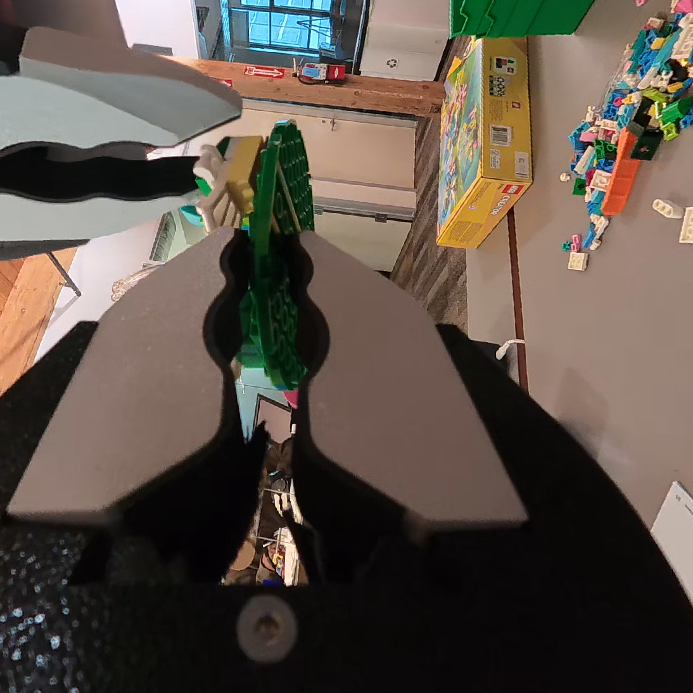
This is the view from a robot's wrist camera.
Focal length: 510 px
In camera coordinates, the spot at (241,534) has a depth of 34.7 cm.
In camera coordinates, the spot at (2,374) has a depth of 370.5 cm.
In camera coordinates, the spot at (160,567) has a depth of 5.9 cm.
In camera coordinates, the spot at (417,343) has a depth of 9.5 cm.
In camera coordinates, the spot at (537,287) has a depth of 60.2 cm.
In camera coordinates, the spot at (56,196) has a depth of 13.7 cm.
